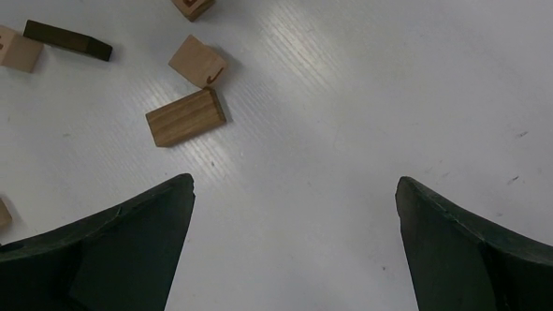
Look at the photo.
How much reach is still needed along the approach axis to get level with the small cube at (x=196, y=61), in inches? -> The remaining forward travel before the fingers are even with the small cube at (x=196, y=61) is 5.8 inches.
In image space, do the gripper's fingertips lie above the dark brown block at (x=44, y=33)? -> No.
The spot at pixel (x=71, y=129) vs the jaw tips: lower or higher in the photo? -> The spot at pixel (x=71, y=129) is higher in the photo.
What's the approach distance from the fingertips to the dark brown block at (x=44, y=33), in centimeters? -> Along the gripper's pointing direction, the dark brown block at (x=44, y=33) lies ahead of the fingertips by 17.5 centimeters.
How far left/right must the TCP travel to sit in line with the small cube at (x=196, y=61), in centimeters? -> Laterally, the small cube at (x=196, y=61) lies away from the gripper tips by 8.1 centimeters left.
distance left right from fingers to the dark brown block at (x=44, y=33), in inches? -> Relative to the jaws, the side-to-side position of the dark brown block at (x=44, y=33) is 8.3 inches left.
